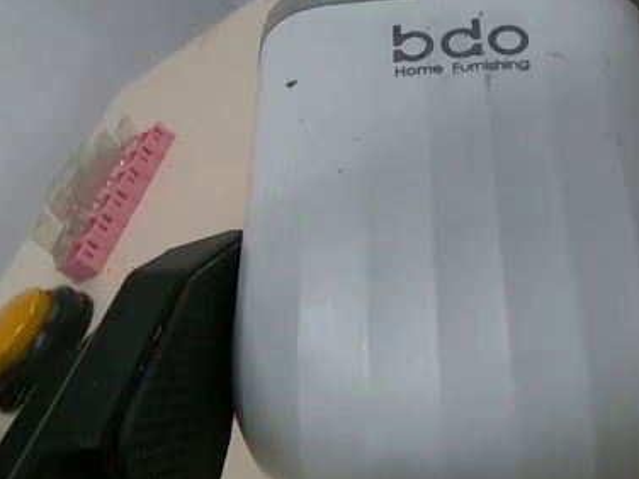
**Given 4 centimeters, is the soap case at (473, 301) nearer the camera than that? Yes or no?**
no

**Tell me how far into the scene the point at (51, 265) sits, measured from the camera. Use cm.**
about 62.4 centimeters

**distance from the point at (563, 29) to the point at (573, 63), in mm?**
about 7 millimeters

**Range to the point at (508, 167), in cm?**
about 8.0 centimeters

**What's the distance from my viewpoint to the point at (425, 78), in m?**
about 0.090 meters

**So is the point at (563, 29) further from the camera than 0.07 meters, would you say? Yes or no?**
yes

